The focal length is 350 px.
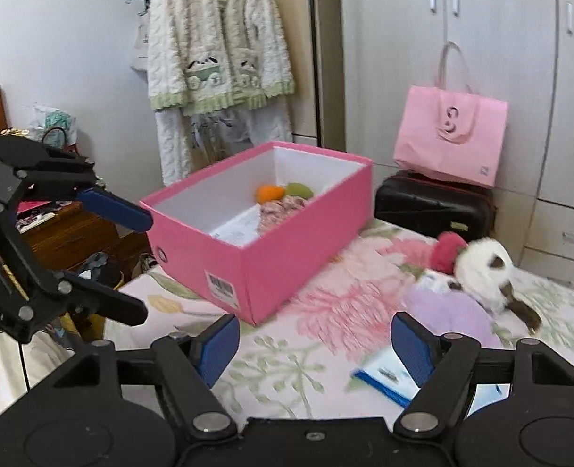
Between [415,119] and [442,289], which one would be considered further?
[415,119]

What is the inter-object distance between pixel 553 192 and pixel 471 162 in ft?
1.09

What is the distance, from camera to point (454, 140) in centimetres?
89.2

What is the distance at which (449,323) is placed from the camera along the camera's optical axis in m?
0.31

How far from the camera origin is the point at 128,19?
1.32m

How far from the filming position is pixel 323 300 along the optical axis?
0.42 metres

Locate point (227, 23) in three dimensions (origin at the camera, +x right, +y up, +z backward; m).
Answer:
(-0.224, 0.740, -1.075)

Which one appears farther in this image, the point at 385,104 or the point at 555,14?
the point at 385,104

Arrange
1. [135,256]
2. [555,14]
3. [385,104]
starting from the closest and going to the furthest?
1. [555,14]
2. [385,104]
3. [135,256]

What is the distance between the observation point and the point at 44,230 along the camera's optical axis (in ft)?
3.48

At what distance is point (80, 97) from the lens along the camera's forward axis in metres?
1.31

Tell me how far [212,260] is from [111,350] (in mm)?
291

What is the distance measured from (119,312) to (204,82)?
1.10 metres

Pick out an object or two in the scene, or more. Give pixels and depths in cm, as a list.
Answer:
- white-and-brown plush toy [491,268]: 34.4 cm
- red pompom [448,249]: 41.5 cm
- hanging fleece jacket [215,34]: 104.4 cm
- orange ball [270,192]: 61.3 cm
- open pink cardboard box [300,233]: 40.3 cm

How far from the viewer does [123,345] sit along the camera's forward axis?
37.3 centimetres

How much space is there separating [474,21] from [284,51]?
0.69 m

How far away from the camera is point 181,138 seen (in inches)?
46.39

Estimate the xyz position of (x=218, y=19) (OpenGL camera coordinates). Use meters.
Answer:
(-0.249, 0.735, -1.039)
